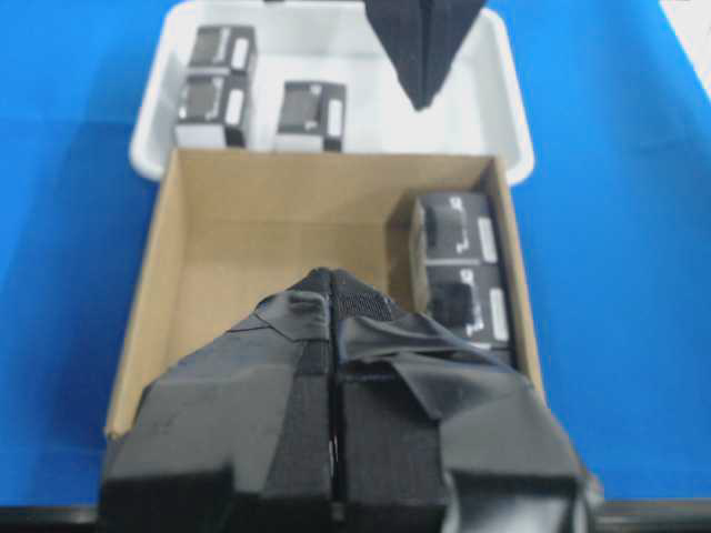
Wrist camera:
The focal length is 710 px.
Q: Find the depth of the carton at (278, 233).
A: Approx. 49.8 cm
Q: What is the direct line distance between the spot at pixel (274, 235) and the carton at (278, 233)?
A: Approx. 0.3 cm
Q: Estimate the camera's range to the spot at pixel (624, 451).
A: Approx. 40.6 cm
